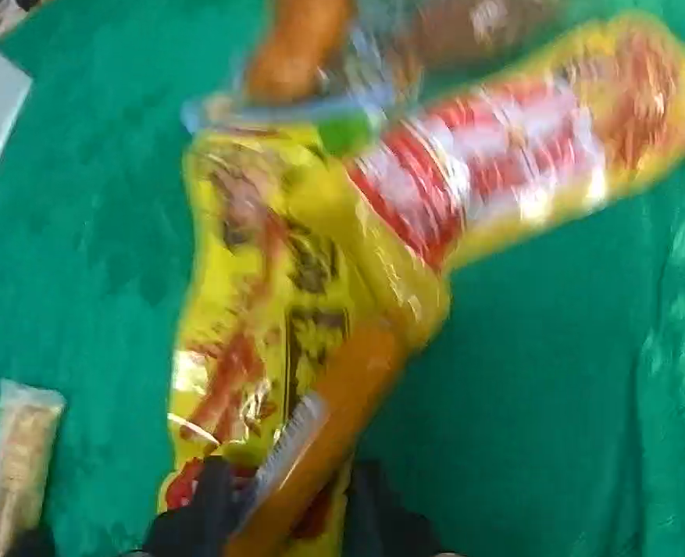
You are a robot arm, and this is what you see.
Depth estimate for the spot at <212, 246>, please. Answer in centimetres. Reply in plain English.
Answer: Seen from the camera, the spot at <212, 246> lies at a depth of 14.4 centimetres.
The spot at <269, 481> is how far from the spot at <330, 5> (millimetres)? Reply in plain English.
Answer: A straight line from the spot at <330, 5> to the spot at <269, 481> would be 170 millimetres long.
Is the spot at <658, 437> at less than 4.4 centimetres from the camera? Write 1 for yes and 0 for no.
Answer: 0
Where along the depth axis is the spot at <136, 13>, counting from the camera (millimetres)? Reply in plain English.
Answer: The spot at <136, 13> appears at a camera distance of 289 millimetres.
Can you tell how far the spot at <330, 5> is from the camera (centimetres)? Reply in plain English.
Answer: The spot at <330, 5> has a depth from the camera of 17.0 centimetres.
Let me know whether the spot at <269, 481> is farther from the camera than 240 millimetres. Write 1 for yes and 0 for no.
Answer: 0
